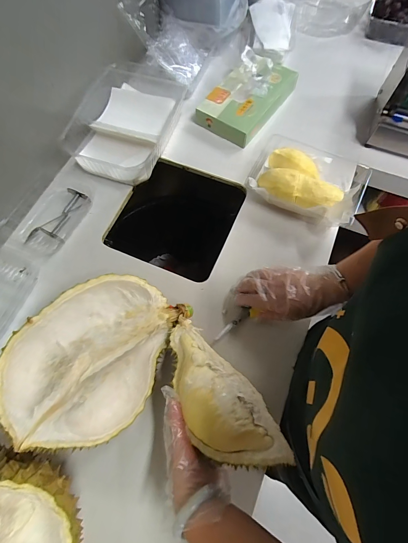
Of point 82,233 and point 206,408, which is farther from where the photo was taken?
point 82,233

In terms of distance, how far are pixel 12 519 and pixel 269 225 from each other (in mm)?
585

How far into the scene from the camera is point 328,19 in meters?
0.821

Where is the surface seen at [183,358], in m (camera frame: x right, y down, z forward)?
(-0.030, 0.128, 0.418)

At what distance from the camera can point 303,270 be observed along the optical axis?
1.567 ft

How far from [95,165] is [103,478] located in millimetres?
556

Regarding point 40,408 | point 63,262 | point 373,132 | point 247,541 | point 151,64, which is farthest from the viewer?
point 151,64

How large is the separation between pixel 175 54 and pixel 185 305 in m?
0.624

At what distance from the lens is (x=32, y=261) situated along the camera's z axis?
527 millimetres

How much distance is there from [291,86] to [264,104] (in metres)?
0.107

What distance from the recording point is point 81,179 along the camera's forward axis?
2.024 ft

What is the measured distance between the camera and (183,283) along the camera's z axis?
0.541m

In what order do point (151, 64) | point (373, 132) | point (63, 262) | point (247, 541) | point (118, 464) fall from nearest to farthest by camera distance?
point (247, 541), point (118, 464), point (63, 262), point (373, 132), point (151, 64)

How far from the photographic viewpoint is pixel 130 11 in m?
0.632

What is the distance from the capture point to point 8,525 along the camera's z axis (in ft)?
1.072

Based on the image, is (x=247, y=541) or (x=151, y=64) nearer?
(x=247, y=541)

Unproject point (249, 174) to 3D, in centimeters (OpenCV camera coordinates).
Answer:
(10.2, -21.7, 63.3)

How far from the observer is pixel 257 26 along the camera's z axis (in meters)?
0.748

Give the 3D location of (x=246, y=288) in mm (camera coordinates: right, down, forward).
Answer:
(73, 30, 493)

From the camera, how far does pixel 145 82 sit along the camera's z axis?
2.215 feet

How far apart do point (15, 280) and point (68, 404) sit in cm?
28.0

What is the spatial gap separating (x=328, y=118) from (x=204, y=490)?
79.8cm
